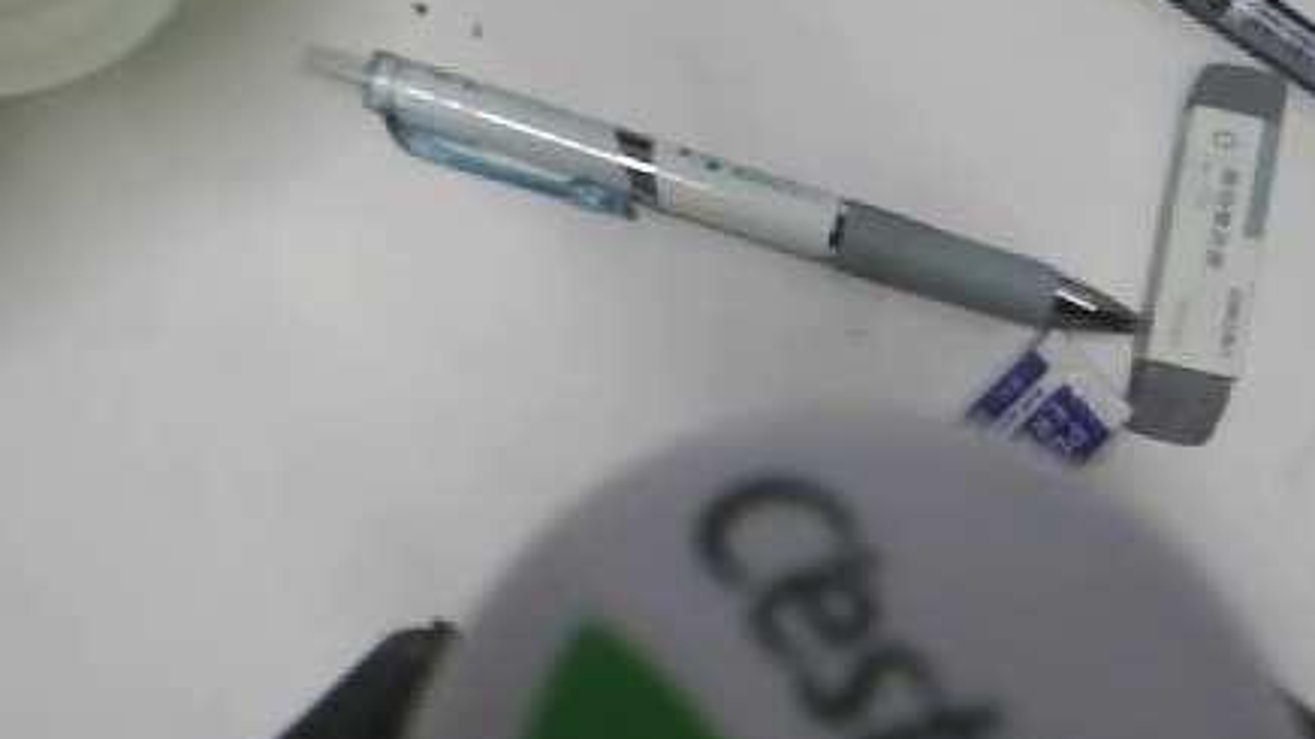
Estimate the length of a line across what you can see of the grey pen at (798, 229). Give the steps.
Physical span ≈ 13.7 cm
Edges: (357, 89), (1124, 333)
Span in pixels = √((1124 − 357)² + (333 − 89)²) = 805 px
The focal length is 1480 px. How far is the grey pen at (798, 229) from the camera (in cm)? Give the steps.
Depth = focal length × physical span / span in pixels = 1480 × 13.7 / 805 = 25.2 cm
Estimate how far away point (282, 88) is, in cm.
25.5
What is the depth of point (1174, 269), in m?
0.252
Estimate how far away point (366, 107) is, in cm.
25.3
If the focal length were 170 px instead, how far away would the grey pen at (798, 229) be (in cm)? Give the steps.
Depth = focal length × physical span / span in pixels = 170 × 13.7 / 805 = 2.9 cm
